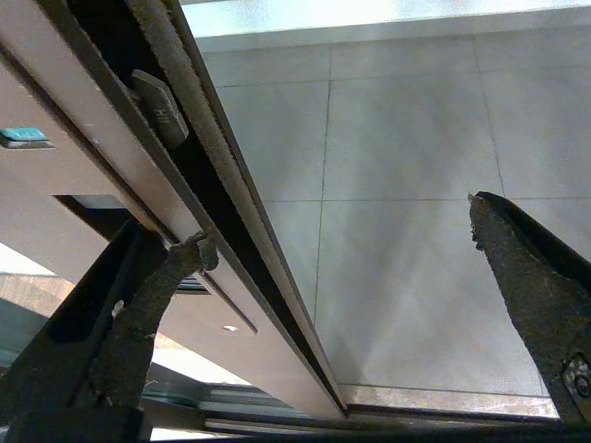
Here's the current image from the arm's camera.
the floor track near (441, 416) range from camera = 1.02 metres
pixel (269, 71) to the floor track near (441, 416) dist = 1.42 metres
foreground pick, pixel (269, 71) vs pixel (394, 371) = pixel (394, 371)
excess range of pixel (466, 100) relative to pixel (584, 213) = 0.26 metres
